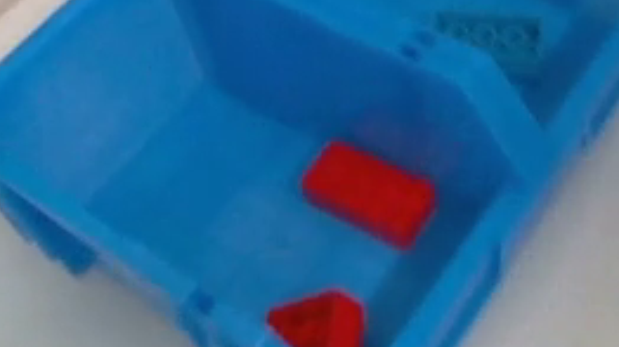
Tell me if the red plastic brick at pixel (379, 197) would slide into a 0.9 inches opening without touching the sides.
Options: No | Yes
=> No
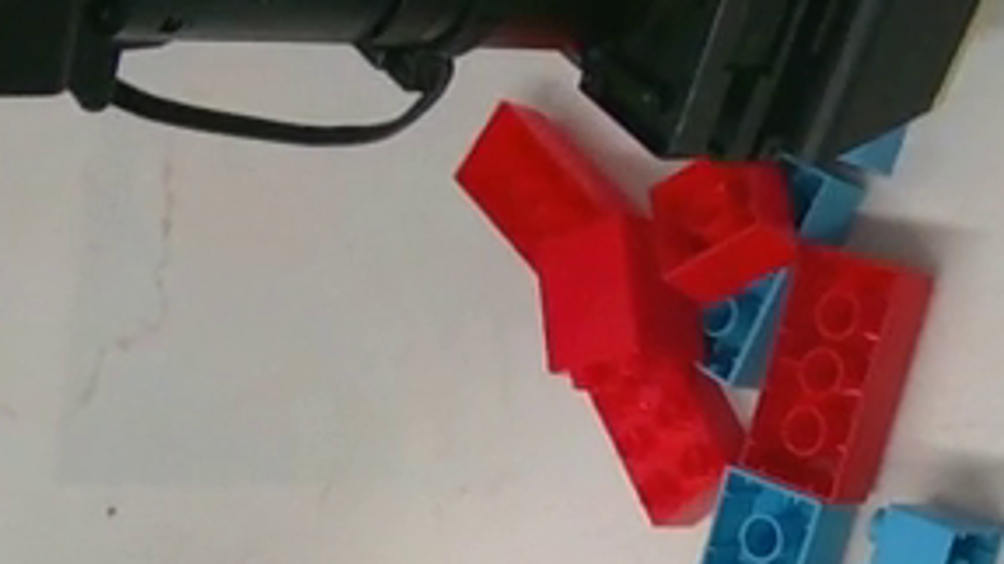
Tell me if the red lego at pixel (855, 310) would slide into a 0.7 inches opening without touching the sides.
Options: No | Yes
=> No
